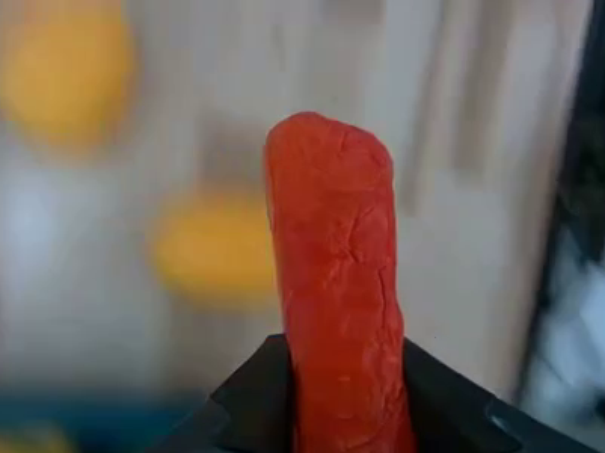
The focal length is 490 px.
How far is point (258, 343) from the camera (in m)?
0.288
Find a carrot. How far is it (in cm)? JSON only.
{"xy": [328, 159], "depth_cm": 9.2}
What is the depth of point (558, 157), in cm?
32.6
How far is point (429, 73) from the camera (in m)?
0.298
